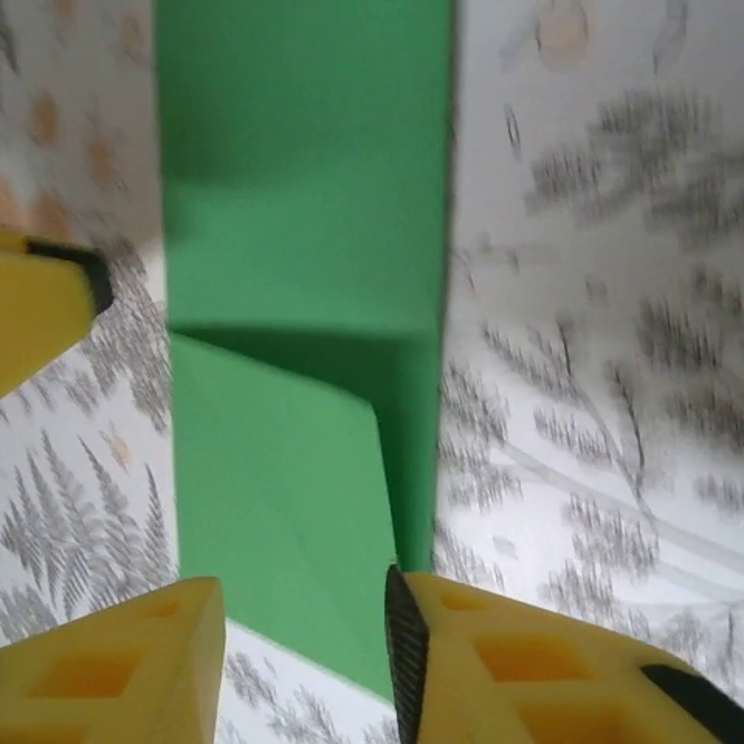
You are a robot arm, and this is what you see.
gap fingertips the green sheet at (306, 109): 11.7 centimetres
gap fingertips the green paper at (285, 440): 8.3 centimetres
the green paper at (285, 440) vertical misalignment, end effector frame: down by 2.0 centimetres
